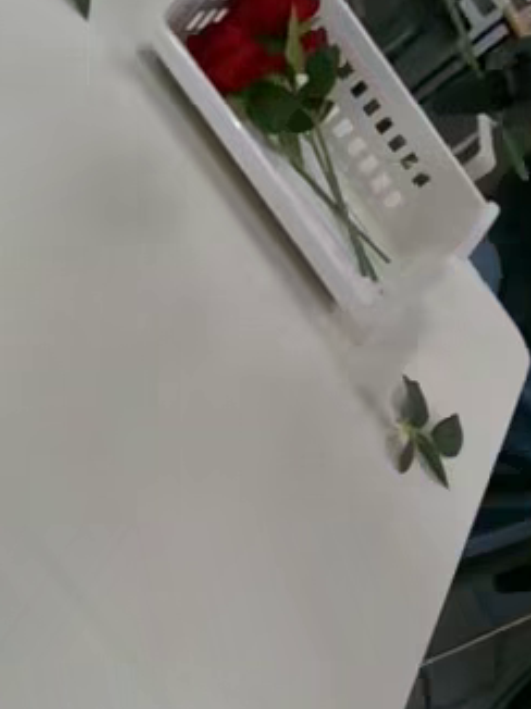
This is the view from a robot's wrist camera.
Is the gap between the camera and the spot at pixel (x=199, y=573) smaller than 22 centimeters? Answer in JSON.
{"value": false}
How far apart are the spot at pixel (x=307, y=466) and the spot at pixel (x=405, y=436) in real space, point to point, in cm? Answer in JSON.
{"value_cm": 17.0}
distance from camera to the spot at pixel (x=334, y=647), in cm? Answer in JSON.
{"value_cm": 58.7}
